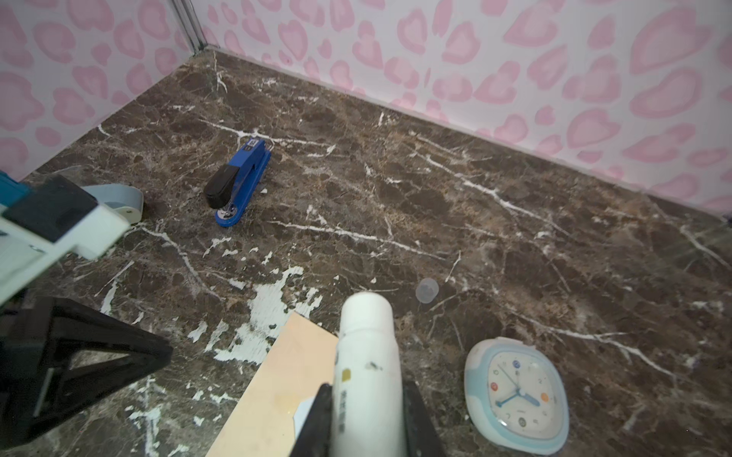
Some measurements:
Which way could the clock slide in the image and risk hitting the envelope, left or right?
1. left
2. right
1

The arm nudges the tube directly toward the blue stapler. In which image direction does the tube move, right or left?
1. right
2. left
2

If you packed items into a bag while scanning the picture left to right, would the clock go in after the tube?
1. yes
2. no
1

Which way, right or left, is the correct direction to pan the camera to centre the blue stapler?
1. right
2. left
2

